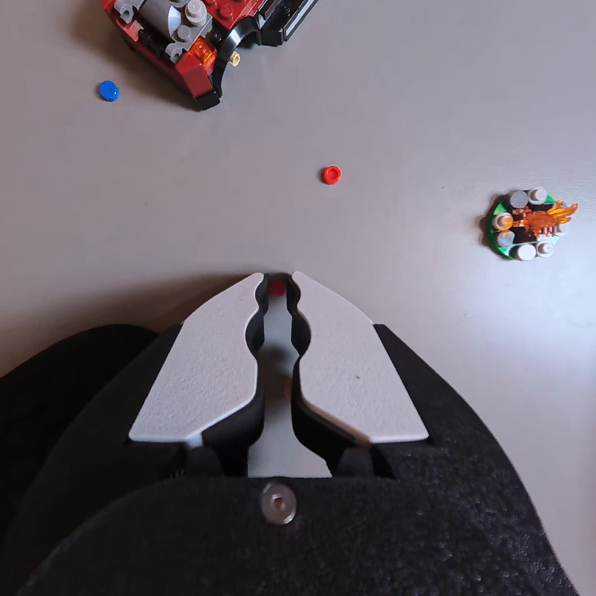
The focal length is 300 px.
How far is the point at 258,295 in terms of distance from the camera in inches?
4.37

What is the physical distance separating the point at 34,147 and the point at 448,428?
0.20 meters

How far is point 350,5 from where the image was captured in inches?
5.33

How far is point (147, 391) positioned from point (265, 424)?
9.5 cm

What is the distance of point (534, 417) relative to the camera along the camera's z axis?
0.16 m

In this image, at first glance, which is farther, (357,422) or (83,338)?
(83,338)

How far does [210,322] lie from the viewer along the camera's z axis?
0.09 meters

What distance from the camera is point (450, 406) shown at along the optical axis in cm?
7.2

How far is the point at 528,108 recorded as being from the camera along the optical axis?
5.63 inches

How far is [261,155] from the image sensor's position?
141mm

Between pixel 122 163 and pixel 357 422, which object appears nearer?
pixel 357 422

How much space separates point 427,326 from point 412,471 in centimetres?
10.3

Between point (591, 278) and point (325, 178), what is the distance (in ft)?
0.45

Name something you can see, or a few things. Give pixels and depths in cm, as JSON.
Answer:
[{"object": "grey table", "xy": [40, 209], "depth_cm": 13.9}, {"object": "blue stud", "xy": [108, 90], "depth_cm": 13.1}, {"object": "green-based campfire model", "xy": [527, 224], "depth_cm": 13.7}, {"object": "small red round stud", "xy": [277, 287], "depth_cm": 14.7}]

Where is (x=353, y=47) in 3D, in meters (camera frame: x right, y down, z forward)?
(0.024, -0.115, 0.137)

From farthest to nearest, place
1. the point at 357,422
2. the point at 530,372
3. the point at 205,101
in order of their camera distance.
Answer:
1. the point at 530,372
2. the point at 205,101
3. the point at 357,422

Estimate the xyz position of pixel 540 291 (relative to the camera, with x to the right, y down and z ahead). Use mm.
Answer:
(116, -3, 152)

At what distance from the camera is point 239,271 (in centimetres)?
14.6
